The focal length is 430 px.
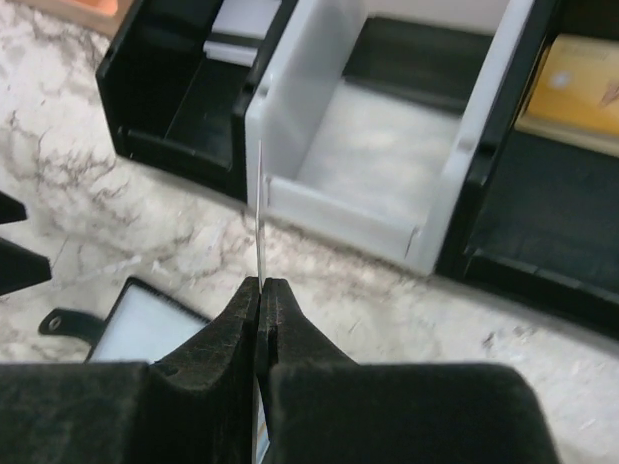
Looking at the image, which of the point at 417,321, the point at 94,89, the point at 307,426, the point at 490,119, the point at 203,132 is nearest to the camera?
the point at 307,426

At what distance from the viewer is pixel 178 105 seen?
346 mm

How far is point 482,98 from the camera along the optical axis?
0.207 metres

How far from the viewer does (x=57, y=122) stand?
0.387 m

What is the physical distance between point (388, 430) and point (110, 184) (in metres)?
0.369

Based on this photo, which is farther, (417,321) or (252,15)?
(252,15)

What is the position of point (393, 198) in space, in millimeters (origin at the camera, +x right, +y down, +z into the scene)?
(54, -22, 286)

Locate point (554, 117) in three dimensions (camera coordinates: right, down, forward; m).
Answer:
(0.143, -0.067, 0.259)

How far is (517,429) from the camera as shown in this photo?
1.24 inches

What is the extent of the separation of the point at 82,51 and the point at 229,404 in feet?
1.460

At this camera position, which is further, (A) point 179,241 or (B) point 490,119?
(A) point 179,241

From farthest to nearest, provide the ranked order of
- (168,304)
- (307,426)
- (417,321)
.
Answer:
(168,304), (417,321), (307,426)

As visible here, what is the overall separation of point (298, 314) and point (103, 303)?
27.2 centimetres

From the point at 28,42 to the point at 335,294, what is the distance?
0.411m

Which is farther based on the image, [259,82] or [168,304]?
[168,304]

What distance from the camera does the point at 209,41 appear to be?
0.347 m

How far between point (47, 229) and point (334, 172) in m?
0.253

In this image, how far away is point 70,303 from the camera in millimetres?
335

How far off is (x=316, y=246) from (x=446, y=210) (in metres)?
0.103

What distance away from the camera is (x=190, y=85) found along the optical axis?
350mm

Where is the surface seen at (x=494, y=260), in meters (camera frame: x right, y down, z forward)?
(0.092, 0.014, 0.220)

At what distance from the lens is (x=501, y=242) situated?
0.263m

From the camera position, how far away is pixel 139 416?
0.033m
